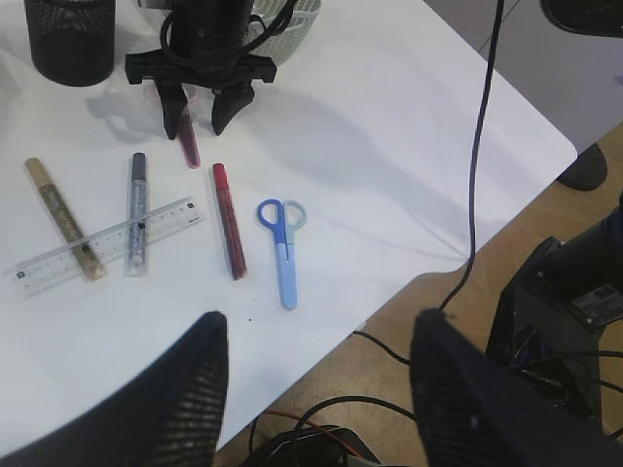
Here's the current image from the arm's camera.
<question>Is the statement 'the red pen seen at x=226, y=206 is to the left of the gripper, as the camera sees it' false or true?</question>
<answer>True.</answer>
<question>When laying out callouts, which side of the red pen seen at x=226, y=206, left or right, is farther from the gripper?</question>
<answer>Left.</answer>
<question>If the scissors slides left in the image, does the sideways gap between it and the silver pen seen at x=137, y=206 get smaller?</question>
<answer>Yes.</answer>
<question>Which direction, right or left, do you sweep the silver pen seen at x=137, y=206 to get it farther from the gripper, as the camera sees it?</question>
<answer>Left.</answer>
